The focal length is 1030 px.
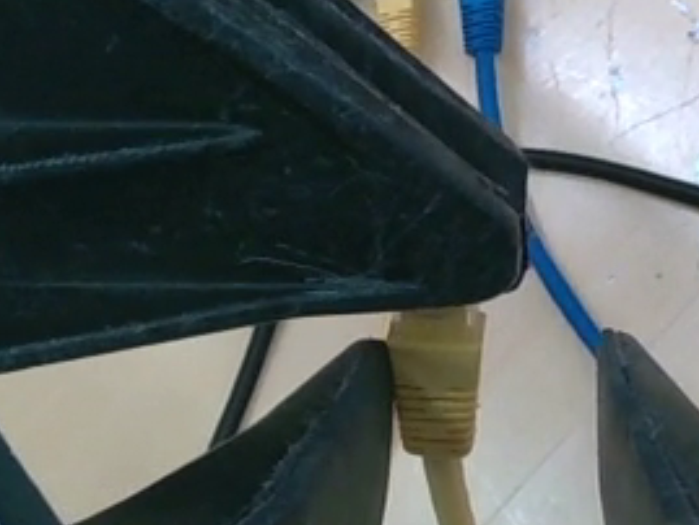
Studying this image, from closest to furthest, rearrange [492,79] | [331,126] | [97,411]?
[331,126], [492,79], [97,411]

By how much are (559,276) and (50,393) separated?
0.619 feet

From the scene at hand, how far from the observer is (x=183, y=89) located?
0.382 feet

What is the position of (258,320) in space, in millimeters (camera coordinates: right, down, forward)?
(-11, 7, 129)

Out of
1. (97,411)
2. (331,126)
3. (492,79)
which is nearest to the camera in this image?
(331,126)

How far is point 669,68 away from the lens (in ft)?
0.968

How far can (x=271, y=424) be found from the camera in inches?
4.40

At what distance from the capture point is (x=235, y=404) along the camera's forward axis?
0.341m

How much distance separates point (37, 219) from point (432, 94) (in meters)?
0.049

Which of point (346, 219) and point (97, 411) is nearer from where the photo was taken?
point (346, 219)

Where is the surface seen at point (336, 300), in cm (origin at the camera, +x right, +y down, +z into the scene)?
(-0.1, 0.5, 12.9)

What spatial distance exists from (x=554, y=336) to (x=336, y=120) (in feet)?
0.639

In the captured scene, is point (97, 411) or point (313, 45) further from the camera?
point (97, 411)

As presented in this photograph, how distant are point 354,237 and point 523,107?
0.202 metres

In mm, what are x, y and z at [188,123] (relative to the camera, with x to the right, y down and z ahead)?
(-17, -16, 118)

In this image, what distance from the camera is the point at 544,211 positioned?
30.6 centimetres

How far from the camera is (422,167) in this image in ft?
0.395

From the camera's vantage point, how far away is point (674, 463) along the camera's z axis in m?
0.093

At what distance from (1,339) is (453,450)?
0.209 ft

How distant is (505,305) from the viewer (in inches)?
12.10

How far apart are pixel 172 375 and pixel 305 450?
0.261 m

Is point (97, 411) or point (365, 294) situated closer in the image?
point (365, 294)

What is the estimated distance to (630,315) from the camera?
288 mm
